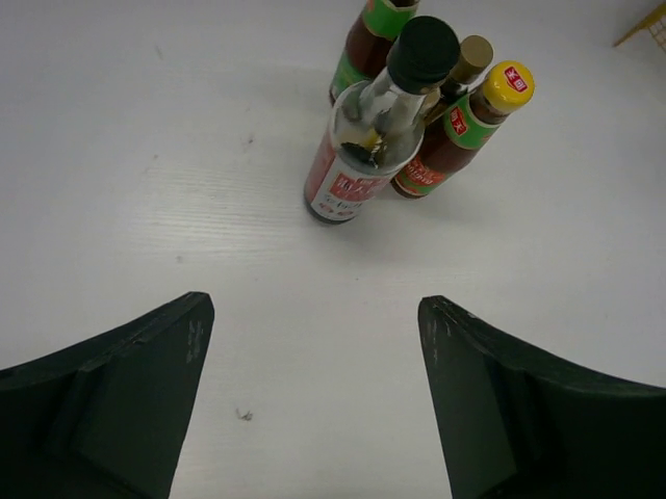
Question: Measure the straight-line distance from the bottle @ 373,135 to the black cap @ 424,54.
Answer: About 68 mm.

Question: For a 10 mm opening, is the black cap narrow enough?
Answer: No.

